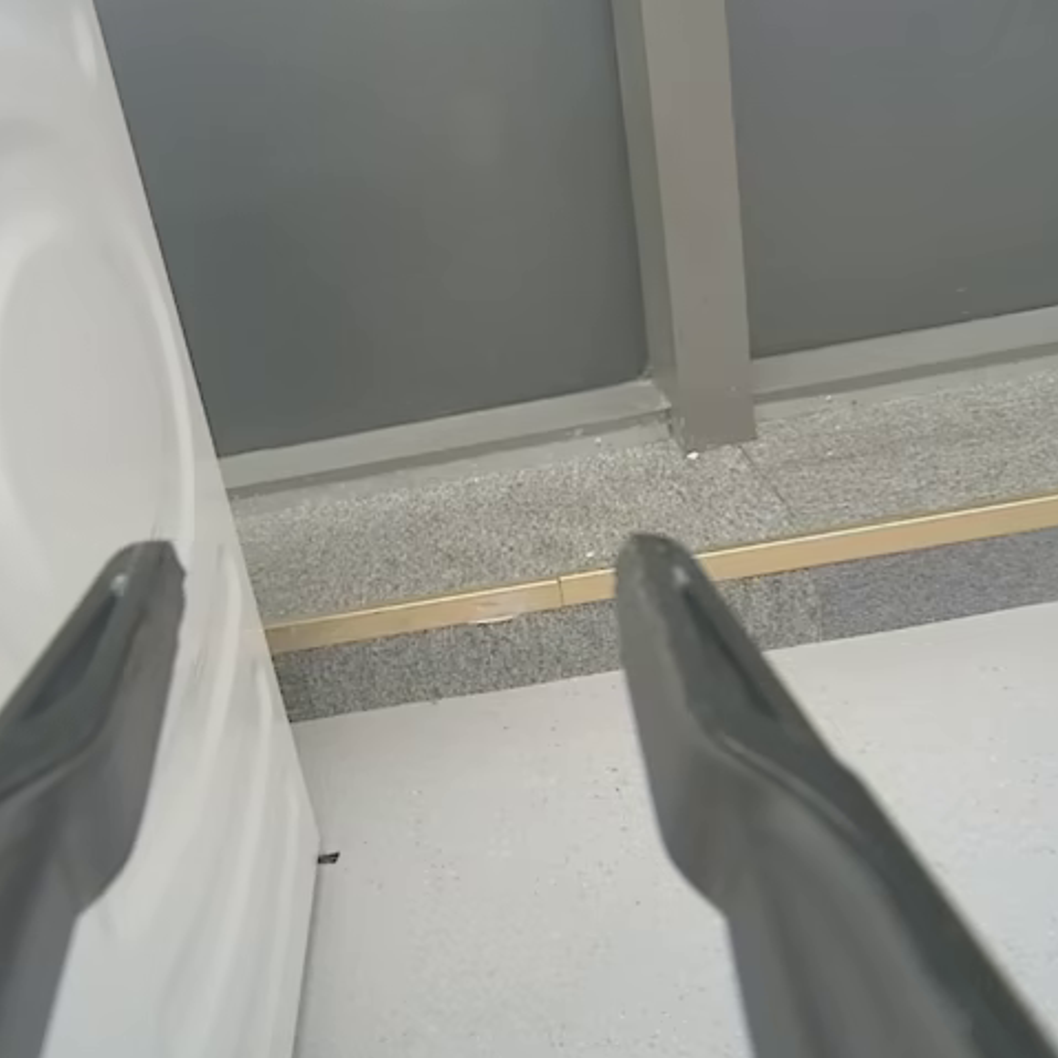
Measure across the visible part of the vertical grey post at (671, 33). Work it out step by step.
Actual span ≈ 11.4 cm
Opposite edges: (618, 38), (728, 28)
Span in the image = sqrt((728 - 618)^2 + (38 - 28)^2) = 110 px
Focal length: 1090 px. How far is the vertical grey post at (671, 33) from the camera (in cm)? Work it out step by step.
Distance = focal length * actual span / span in the image = 1090 * 11.4 / 110 = 113.0 cm
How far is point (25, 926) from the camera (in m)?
0.076
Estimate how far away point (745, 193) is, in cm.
130.7
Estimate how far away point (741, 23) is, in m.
1.232
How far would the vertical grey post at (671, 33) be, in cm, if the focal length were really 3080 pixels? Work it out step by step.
Distance = focal length * actual span / span in the image = 3080 * 11.4 / 110 = 319.2 cm
